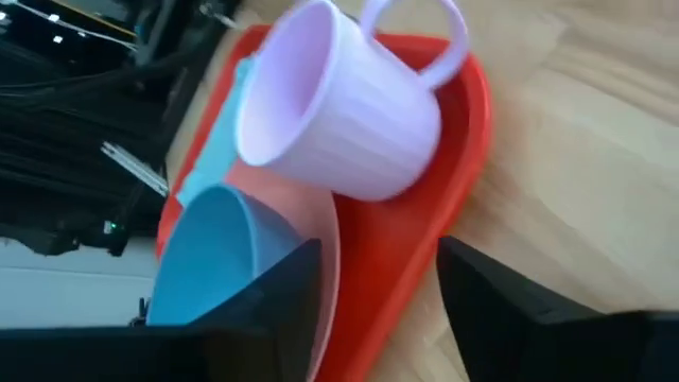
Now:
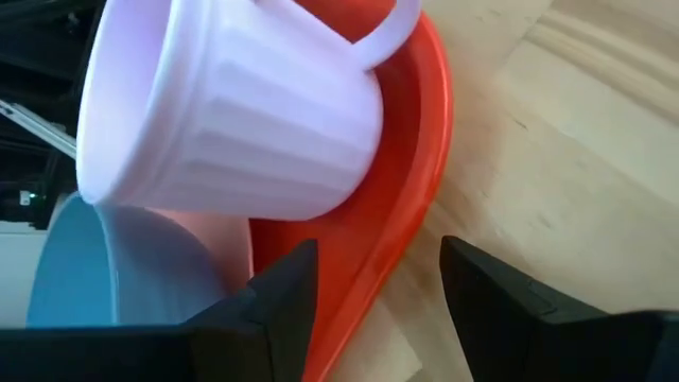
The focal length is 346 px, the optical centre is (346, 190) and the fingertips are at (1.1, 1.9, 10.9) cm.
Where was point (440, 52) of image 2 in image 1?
[482, 76]
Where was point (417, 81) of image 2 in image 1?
[466, 97]
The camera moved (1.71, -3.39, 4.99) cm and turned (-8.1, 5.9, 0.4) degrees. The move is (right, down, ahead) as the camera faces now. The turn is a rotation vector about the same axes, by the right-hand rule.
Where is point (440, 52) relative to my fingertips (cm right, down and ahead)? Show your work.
Match in image 1: (482, 76)
Lens distortion: small
Corrected for the turn = (482, 76) rotated by (8.1, -5.9, -0.4) degrees = (448, 23)
Disparity in y = 23 - 52 = -29 px
Pixels from centre = 23 - 190 = -167 px
Depth = (focal length * move down - pixels from centre * move ahead) / disparity = (346 * (-3.39) - (-167) * 4.99) / (-29) = (-1172.94 - (-833.33)) / (-29) = -339.61 / (-29) = 11.7 cm
Right of the camera = (x - centre x) * depth / focal length = (440 - 346) * 11.7 / 346 = 3.2 cm
Down from the camera = (y - centre y) * depth / focal length = (52 - 190) * 11.7 / 346 = -4.7 cm
From the fingertips = (right, down, depth) - fingertips = (3.2, -4.7, 11.7) - (1.1, 1.9, 10.9) = (2.1, -6.6, 0.8) cm
Is that point where the fingertips would close? no
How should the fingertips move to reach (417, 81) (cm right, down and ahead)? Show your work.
Match in image 1: (466, 97)
Lens distortion: small
Corrected for the turn = (466, 97) rotated by (8.1, -5.9, -0.4) degrees = (431, 45)
Disparity in y = 45 - 81 = -36 px
Pixels from centre = 45 - 190 = -145 px
Depth = (focal length * move down - pixels from centre * move ahead) / disparity = (346 * (-3.39) - (-145) * 4.99) / (-36) = (-1172.94 - (-723.55)) / (-36) = -449.39 / (-36) = 12.5 cm
Right of the camera = (x - centre x) * depth / focal length = (417 - 346) * 12.5 / 346 = 2.6 cm
Down from the camera = (y - centre y) * depth / focal length = (81 - 190) * 12.5 / 346 = -3.9 cm
From the fingertips = (right, down, depth) - fingertips = (2.6, -3.9, 12.5) - (1.1, 1.9, 10.9) = (1.5, -5.8, 1.6) cm
Is that point where the fingertips would close? no
